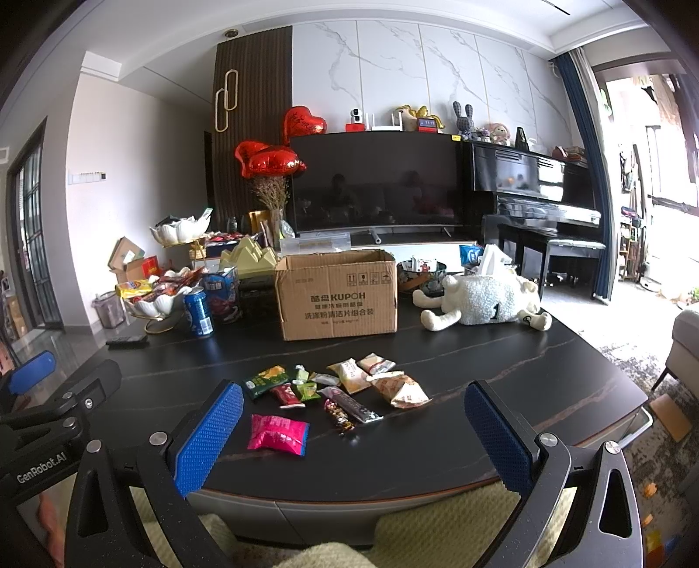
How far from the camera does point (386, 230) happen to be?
1.91 metres

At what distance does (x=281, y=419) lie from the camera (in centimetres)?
31.7

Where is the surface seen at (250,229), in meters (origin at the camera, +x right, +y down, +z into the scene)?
(-0.766, -0.534, 1.847)

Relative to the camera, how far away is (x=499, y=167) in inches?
62.60

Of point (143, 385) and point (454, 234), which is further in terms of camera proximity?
point (454, 234)

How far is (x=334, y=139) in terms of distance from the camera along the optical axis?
1623mm

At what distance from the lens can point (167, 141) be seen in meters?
2.24

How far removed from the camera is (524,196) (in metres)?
1.40

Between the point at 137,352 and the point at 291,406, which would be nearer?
the point at 291,406

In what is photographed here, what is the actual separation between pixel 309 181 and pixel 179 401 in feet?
5.61

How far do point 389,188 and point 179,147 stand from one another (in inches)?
113.94

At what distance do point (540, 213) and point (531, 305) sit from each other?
1374mm

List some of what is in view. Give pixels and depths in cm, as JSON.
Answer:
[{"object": "snack packets", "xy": [350, 384], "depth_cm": 39.8}, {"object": "pink packet", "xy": [277, 434], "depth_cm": 29.0}, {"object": "dark table", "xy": [502, 358], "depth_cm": 44.1}, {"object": "cardboard box", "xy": [338, 294], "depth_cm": 51.2}]

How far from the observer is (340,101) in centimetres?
161.9

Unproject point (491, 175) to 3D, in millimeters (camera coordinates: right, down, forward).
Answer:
(996, -911, 1616)

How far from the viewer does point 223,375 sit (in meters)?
0.44

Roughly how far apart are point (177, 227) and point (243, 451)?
61.3cm

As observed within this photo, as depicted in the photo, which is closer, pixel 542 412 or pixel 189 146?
pixel 542 412
